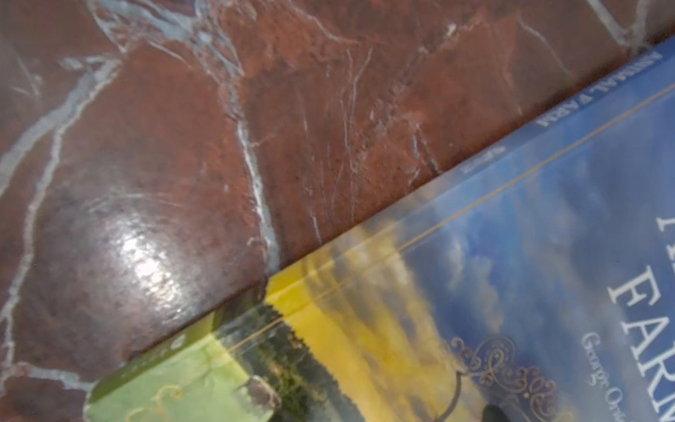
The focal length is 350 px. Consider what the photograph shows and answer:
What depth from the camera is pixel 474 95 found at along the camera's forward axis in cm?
9.4

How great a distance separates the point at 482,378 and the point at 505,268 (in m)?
0.030

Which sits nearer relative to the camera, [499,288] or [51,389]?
[499,288]

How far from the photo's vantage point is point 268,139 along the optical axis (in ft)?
0.319

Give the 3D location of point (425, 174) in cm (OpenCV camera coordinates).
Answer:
(2.6, -1.0, 9.7)

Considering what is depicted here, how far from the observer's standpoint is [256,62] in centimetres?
9.5

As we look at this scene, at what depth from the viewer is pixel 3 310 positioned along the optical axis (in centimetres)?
10.6

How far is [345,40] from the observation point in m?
0.093

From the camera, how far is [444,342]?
8.9 centimetres

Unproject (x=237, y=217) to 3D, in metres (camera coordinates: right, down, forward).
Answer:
(-0.027, 0.002, 0.101)

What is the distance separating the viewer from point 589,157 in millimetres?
82

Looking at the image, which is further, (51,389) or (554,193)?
(51,389)

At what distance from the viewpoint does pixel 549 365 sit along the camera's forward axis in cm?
8.9

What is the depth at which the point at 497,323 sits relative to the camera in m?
0.088

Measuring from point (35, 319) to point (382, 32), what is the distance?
0.388ft

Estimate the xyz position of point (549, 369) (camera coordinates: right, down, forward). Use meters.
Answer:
(0.060, 0.042, 0.089)

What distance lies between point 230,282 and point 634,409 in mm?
124

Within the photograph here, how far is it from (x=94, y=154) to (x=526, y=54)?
0.117 metres

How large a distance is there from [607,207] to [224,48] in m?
0.107

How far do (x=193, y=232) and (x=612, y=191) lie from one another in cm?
11.3
